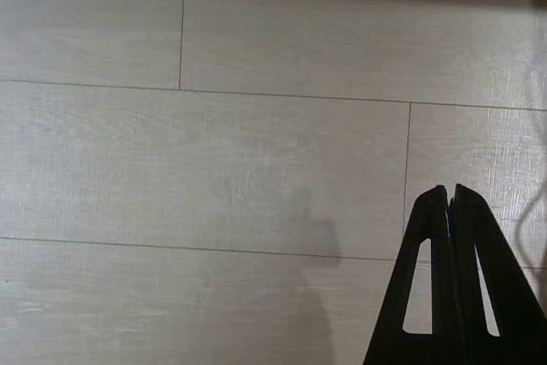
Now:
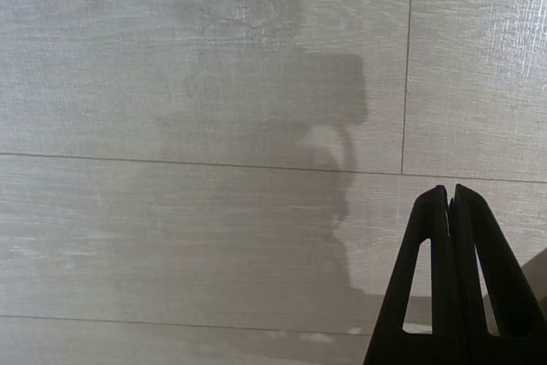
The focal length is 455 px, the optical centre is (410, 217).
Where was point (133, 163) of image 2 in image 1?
[192, 251]
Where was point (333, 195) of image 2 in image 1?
[347, 277]
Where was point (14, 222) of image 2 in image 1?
[82, 301]
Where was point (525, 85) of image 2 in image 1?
[491, 192]
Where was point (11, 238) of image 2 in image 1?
[75, 315]
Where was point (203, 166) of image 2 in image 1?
[247, 253]
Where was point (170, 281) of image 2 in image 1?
[200, 356]
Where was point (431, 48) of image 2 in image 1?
[422, 166]
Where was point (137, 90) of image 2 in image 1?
[208, 195]
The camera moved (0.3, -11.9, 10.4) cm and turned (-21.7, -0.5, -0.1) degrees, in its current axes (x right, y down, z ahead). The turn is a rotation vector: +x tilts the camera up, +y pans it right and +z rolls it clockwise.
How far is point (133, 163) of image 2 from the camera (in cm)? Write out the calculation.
Match in image 1: (192, 251)
Lens distortion: small
Without the rotation = (192, 251) rotated by (21.7, 0.5, 0.1) degrees = (187, 74)
Shift in y = 74 - 163 = -89 px
Pixels from centre = 74 - 217 = -143 px
Depth = (focal length * move down - pixels from centre * move ahead) / shift = (455 * (-11.9) - (-143) * 10.4) / (-89) = (-5414.5 - (-1487.2)) / (-89) = -3927.3 / (-89) = 44.1 cm
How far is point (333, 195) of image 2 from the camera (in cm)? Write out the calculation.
Match in image 1: (347, 277)
Lens distortion: small
Without the rotation = (347, 277) rotated by (21.7, 0.5, 0.1) degrees = (350, 102)
Shift in y = 102 - 195 = -93 px
Pixels from centre = 102 - 217 = -115 px
Depth = (focal length * move down - pixels from centre * move ahead) / shift = (455 * (-11.9) - (-115) * 10.4) / (-93) = (-5414.5 - (-1196)) / (-93) = -4218.5 / (-93) = 45.4 cm
